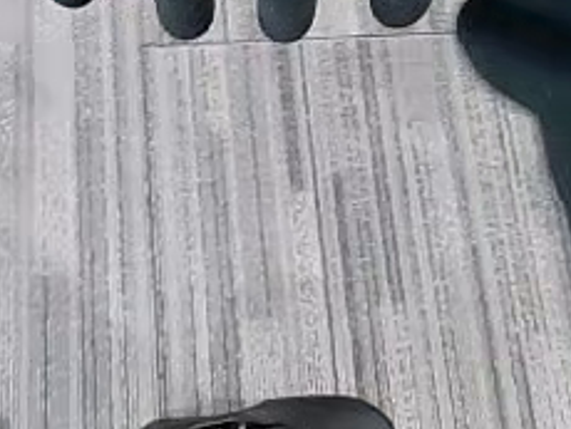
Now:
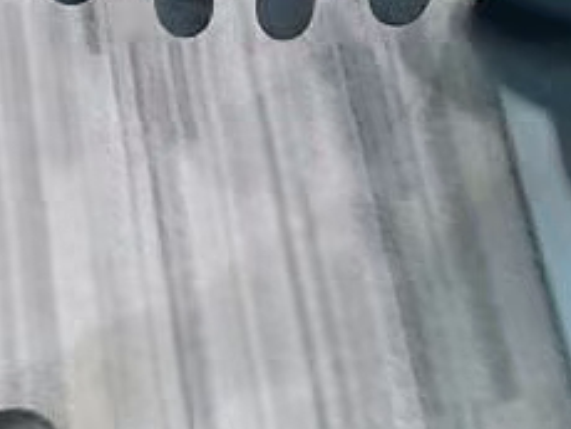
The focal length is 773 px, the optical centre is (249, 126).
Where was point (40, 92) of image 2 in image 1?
[242, 240]
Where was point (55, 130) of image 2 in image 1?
[256, 283]
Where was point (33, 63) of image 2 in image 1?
[235, 206]
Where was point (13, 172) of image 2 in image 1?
[212, 328]
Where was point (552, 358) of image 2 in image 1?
out of view
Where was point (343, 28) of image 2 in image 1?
out of view
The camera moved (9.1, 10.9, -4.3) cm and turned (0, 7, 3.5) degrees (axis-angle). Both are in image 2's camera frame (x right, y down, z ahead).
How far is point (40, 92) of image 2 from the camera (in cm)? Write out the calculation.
In image 1: (242, 240)
Lens distortion: small
With the camera's turn undone = (242, 240) rotated by (0, -7, -3.5) degrees = (154, 244)
Shift in y = 244 − 92 = 152 px
Pixels from centre = 244 − 126 = 118 px
Depth = (focal length × move down − pixels from centre × move ahead) / shift = (773 × 10.9 − 118 × (-4.3)) / 152 = (8425.7 − (-507.4)) / 152 = 8933.1 / 152 = 58.8 cm
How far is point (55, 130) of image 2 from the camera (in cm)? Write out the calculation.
In image 1: (256, 283)
Lens distortion: small
With the camera's turn undone = (256, 283) rotated by (0, -7, -3.5) degrees = (171, 286)
Shift in y = 286 − 130 = 156 px
Pixels from centre = 286 − 126 = 160 px
Depth = (focal length × move down − pixels from centre × move ahead) / shift = (773 × 10.9 − 160 × (-4.3)) / 156 = (8425.7 − (-688)) / 156 = 9113.7 / 156 = 58.4 cm
